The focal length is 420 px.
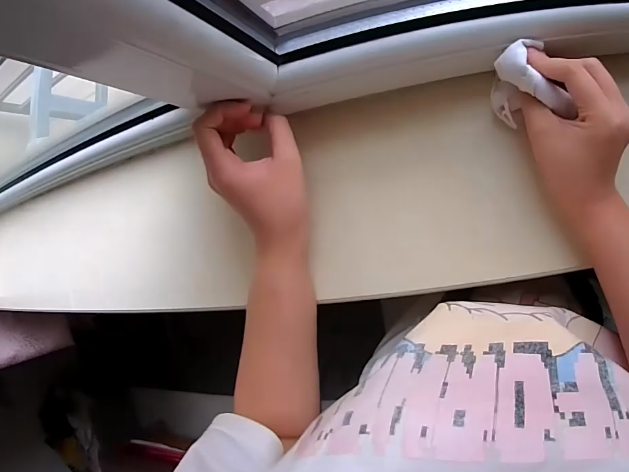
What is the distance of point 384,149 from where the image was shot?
36.7 centimetres

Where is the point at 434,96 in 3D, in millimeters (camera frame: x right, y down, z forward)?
(105, -126, 351)

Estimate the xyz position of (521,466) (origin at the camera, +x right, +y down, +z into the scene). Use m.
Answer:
(0.094, 0.117, 0.165)

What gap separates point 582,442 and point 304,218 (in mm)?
262

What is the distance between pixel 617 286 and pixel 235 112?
33.0 cm

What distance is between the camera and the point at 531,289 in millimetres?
393

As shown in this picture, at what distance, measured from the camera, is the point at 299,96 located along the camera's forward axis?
322 millimetres

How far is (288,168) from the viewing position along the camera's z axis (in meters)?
0.326

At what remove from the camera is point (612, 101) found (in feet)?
0.689

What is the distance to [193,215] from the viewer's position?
44.4cm

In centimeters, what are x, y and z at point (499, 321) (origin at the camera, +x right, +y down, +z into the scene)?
(13.3, 6.5, 28.0)

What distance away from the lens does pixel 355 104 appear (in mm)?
377

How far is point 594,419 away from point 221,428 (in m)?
0.245

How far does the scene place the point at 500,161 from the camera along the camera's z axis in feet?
1.074

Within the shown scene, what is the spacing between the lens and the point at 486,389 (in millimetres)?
216
